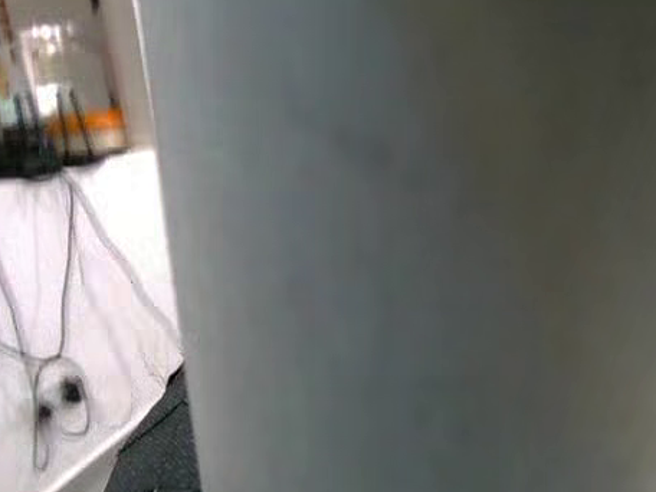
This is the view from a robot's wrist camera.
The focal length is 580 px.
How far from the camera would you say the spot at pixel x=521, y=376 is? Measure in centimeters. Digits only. 4.7
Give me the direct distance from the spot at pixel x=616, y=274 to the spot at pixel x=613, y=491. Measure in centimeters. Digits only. 2.2
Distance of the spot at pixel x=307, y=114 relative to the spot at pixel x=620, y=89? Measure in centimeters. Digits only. 2.2
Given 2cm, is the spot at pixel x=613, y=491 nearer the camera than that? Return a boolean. False
